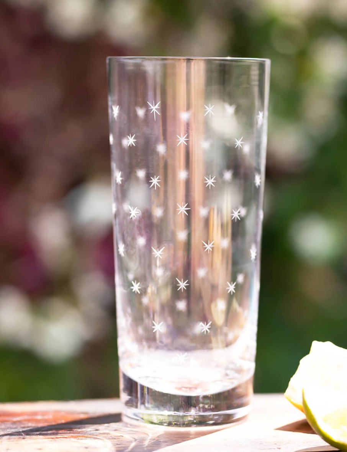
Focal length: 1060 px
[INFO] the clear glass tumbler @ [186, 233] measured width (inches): 2
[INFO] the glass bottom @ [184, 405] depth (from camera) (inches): 17
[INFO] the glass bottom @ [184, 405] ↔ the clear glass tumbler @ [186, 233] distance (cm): 7
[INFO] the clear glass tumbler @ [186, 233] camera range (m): 0.43
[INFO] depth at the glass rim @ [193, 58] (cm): 42
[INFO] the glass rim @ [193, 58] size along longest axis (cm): 7
